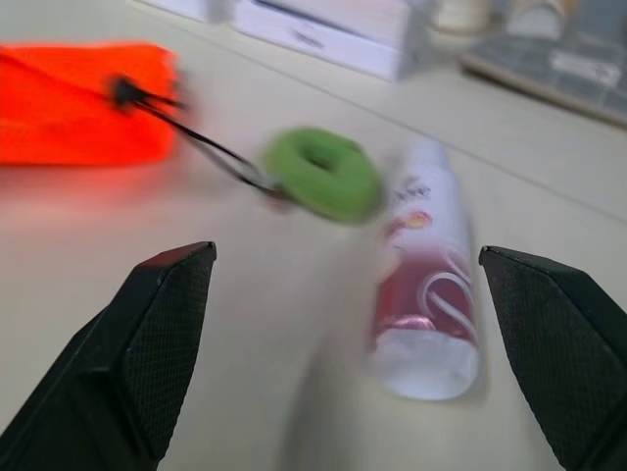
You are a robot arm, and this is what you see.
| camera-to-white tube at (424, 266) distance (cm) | 15 |
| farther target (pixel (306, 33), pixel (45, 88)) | pixel (306, 33) |
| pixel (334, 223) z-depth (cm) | 20 |
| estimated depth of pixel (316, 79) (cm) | 33 |
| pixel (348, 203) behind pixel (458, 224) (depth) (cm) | 3 |
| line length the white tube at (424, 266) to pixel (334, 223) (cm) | 7 |
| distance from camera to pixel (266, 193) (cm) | 22 |
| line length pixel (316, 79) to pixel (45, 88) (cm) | 20 |
